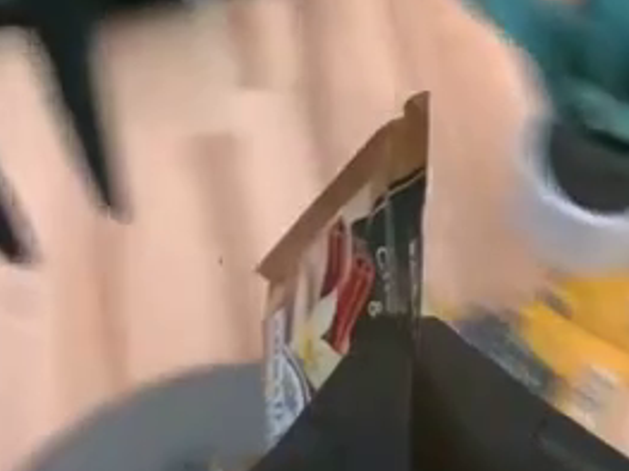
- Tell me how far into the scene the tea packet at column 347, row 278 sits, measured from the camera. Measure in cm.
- 12.2 centimetres, roughly.
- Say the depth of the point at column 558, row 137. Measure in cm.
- I'd say 42.5 centimetres.
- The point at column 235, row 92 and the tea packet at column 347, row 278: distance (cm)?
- They're about 43.6 centimetres apart.
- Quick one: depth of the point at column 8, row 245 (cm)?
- Estimated at 18.9 centimetres.
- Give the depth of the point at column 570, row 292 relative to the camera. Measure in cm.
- The camera is 45.2 centimetres from the point at column 570, row 292.
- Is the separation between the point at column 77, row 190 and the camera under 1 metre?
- Yes
